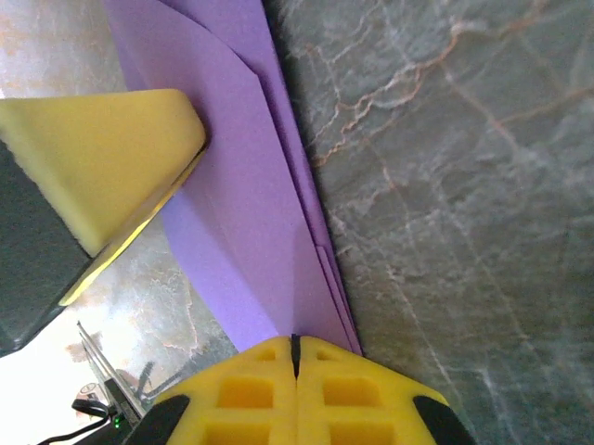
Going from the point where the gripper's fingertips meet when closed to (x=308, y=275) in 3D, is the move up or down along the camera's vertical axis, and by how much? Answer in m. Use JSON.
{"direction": "up", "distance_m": 0.023}

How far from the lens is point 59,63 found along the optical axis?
0.680 feet

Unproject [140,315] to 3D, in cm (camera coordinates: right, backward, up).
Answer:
(-10.1, -22.8, -6.1)

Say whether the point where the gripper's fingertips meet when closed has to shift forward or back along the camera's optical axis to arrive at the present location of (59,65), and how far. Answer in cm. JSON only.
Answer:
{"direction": "forward", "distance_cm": 11.5}

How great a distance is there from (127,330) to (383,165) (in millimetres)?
276

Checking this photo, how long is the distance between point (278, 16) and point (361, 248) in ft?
0.156

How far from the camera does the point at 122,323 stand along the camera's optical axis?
0.943 ft

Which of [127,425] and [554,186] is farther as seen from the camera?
[127,425]

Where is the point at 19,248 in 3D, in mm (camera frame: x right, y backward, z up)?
(-60, -76, -6)

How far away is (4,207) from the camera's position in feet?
0.239

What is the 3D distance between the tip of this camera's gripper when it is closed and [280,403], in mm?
32

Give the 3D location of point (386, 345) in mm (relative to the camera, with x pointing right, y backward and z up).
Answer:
(17, -72, -25)

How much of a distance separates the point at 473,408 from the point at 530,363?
0.049ft

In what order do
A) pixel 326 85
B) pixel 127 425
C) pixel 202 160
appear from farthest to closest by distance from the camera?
pixel 127 425 → pixel 202 160 → pixel 326 85

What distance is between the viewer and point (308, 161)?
7.4 cm

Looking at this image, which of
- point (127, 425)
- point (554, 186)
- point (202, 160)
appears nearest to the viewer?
point (554, 186)

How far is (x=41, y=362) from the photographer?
0.577 metres

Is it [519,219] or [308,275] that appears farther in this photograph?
[308,275]

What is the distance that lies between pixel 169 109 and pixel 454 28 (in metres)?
0.064

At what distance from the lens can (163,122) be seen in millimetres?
84

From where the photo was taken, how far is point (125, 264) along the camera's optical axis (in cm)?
22.1

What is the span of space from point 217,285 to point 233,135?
54mm

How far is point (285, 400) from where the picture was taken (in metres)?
0.063

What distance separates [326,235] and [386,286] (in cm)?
1.6

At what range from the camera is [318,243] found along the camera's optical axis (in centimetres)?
7.5

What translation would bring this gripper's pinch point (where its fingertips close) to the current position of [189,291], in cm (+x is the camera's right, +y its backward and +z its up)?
(-4.6, -5.5, 0.6)

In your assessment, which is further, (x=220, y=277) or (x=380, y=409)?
(x=220, y=277)
